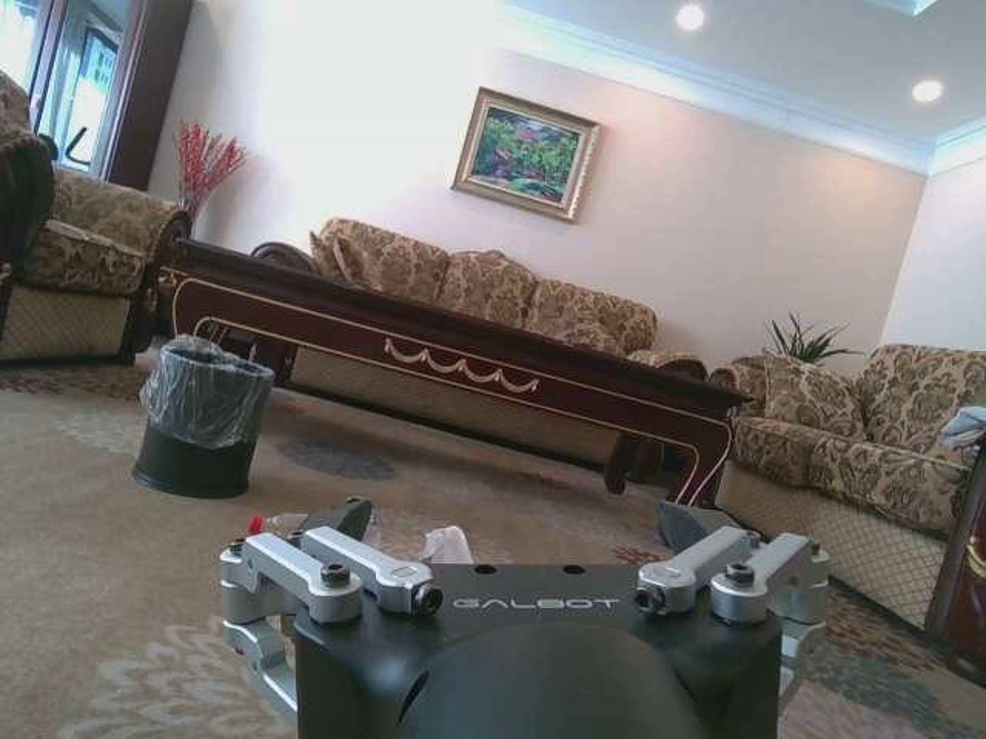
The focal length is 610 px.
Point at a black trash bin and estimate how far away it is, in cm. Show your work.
Location: (202, 417)
Opposite edges: (142, 405), (259, 433)
Size in pixels = sqrt((259 - 142)^2 + (433 - 405)^2) = 120 px
True size ≈ 22.5 cm
Depth = focal length * true size / size in pixels = 610 * 22.5 / 120 = 114.4 cm
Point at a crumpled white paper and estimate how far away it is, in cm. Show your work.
Location: (449, 545)
Opposite edges: (424, 544), (469, 544)
Size in pixels = 469 - 424 = 45 px
True size ≈ 8.8 cm
Depth = focal length * true size / size in pixels = 610 * 8.8 / 45 = 119.3 cm
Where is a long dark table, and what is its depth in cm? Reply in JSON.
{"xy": [464, 330], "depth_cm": 170.2}
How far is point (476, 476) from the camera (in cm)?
207.7
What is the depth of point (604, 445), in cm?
290.5
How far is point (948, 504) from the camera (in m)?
1.448
